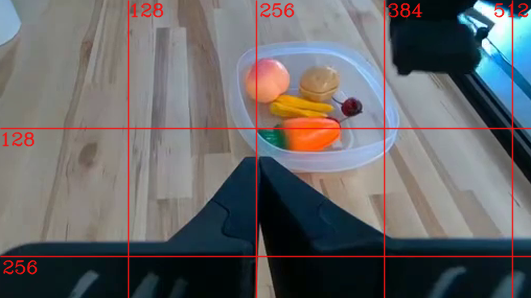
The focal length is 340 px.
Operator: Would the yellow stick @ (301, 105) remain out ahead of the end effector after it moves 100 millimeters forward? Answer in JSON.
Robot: {"result": true}
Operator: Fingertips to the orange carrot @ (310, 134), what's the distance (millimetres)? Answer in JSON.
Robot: {"result_mm": 266}
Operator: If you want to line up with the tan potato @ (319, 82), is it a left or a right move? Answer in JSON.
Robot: {"result": "right"}
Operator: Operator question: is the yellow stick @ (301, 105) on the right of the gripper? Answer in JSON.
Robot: {"result": true}
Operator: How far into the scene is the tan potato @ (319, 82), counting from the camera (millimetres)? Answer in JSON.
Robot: {"result_mm": 401}
